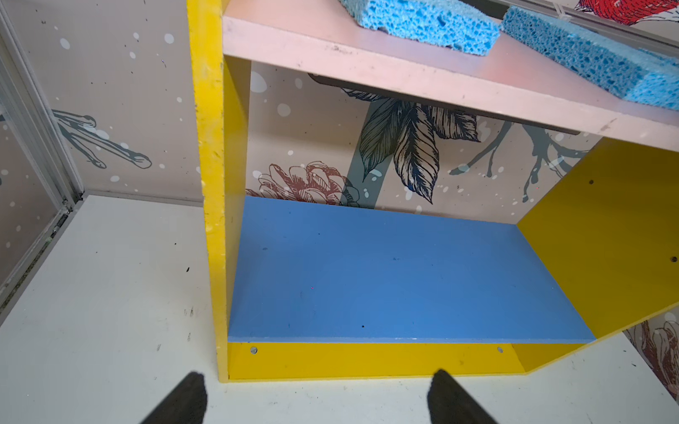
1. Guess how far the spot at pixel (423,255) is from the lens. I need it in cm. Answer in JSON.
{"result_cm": 43.3}
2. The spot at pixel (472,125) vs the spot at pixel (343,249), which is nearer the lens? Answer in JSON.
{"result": "spot at pixel (343,249)"}
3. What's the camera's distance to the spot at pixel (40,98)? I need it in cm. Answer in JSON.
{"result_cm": 41.5}
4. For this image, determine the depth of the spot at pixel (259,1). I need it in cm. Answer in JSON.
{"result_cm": 12.5}
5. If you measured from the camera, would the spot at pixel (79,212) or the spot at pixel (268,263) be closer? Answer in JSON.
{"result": "spot at pixel (268,263)"}
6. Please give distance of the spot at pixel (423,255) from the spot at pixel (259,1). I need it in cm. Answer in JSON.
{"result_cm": 37.7}
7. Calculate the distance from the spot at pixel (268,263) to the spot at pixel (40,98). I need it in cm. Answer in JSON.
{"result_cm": 45.7}
